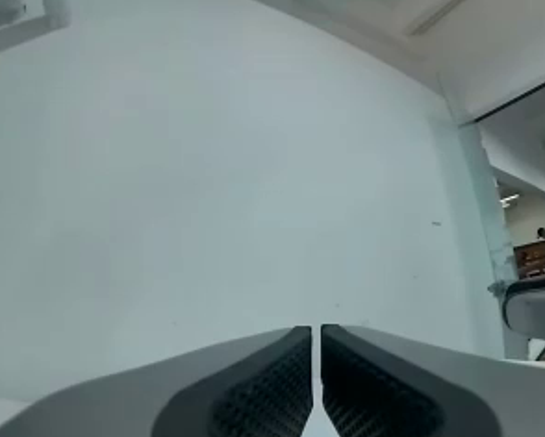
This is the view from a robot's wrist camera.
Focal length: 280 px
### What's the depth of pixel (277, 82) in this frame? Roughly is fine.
roughly 106 centimetres

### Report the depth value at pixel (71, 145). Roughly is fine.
roughly 72 centimetres

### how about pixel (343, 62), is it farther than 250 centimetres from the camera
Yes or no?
no

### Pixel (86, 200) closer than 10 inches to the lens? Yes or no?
no

